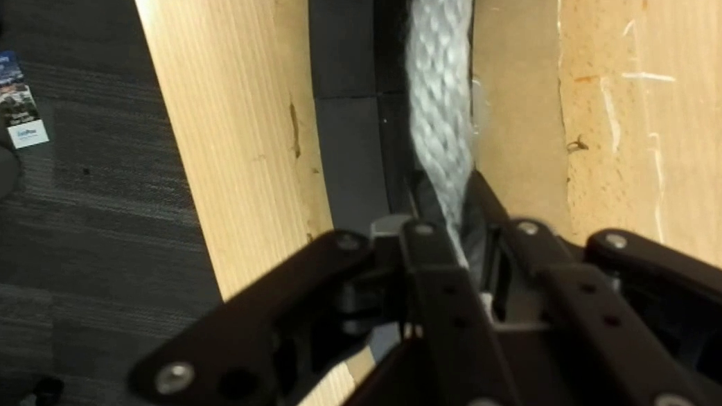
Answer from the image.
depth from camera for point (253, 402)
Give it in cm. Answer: 8.6
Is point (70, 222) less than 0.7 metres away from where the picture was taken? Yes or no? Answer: no
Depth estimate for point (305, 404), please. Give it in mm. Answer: 342
